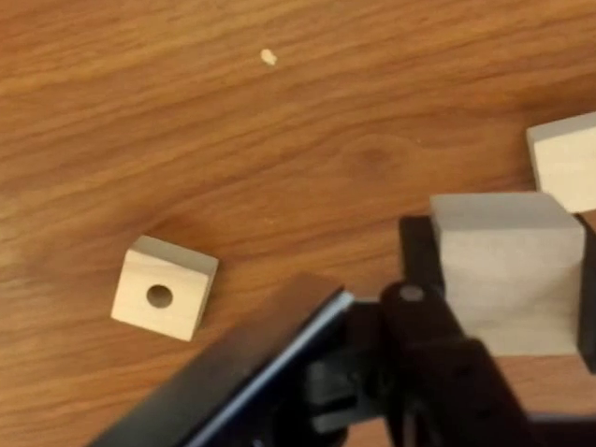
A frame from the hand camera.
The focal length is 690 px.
### Can you tell how far the cube seen at (512, 289) is from the camera in m? No need to be exact. Reply in plain English.
Around 0.15m.

